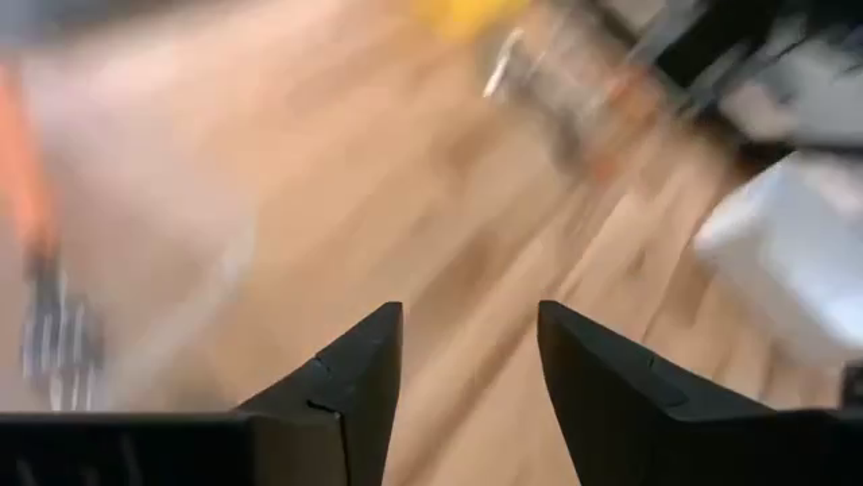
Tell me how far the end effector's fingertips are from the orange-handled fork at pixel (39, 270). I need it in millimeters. 274 millimeters
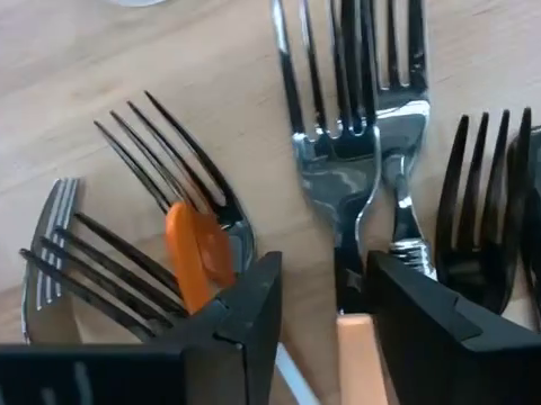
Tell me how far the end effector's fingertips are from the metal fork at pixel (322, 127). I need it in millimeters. 42 millimeters
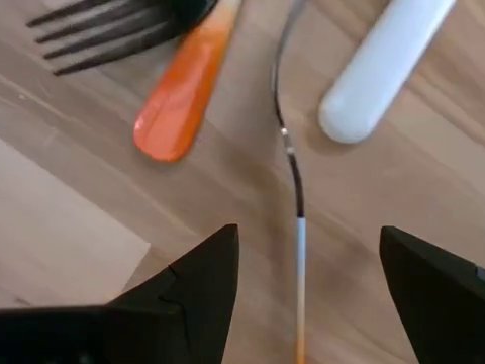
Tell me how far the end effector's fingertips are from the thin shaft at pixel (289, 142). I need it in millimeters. 34 millimeters
